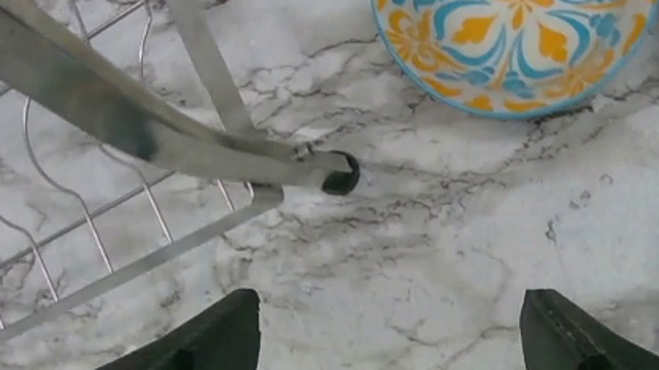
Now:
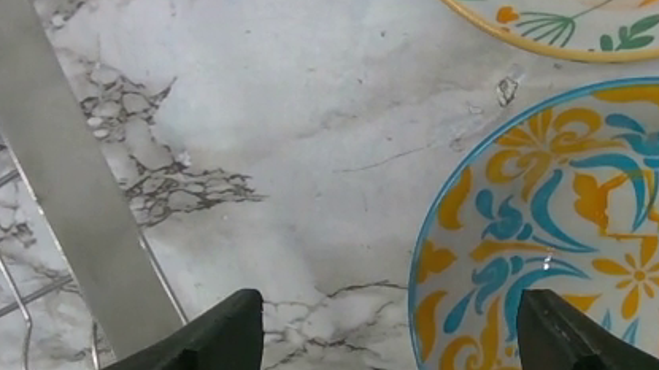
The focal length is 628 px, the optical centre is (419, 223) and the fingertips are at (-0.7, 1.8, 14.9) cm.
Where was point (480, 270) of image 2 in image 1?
out of view
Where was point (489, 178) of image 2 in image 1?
out of view
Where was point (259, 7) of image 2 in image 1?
out of view
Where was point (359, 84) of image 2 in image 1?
out of view
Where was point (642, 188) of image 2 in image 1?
out of view
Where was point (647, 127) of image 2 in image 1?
out of view
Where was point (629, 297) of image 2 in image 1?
[516, 14]
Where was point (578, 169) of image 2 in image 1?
out of view
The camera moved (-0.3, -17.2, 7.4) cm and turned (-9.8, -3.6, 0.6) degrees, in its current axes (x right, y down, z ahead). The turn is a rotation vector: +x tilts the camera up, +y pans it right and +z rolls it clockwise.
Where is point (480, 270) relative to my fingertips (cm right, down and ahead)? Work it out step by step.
Same point in image 1: out of view, so can't triangulate
Estimated depth ≈ 19.0 cm
Right of the camera = (x - centre x) * depth / focal length = (480 - 419) * 19.0 / 628 = 1.8 cm
Down from the camera = (y - centre y) * depth / focal length = (270 - 223) * 19.0 / 628 = 1.4 cm
Offset = (right, down, depth) - fingertips = (1.8, 1.4, 19.0) - (-0.7, 1.8, 14.9) = (2.5, -0.4, 4.1) cm
If I closed now, would that point be between the fingertips? no
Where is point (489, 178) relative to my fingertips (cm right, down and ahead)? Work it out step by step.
Same point in image 1: out of view, so can't triangulate
Estimated depth ≈ 16.6 cm
Right of the camera = (x - centre x) * depth / focal length = (489 - 419) * 16.6 / 628 = 1.9 cm
Down from the camera = (y - centre y) * depth / focal length = (178 - 223) * 16.6 / 628 = -1.2 cm
Offset = (right, down, depth) - fingertips = (1.9, -1.2, 16.6) - (-0.7, 1.8, 14.9) = (2.6, -3.0, 1.7) cm
If I closed now, would that point be between the fingertips? no
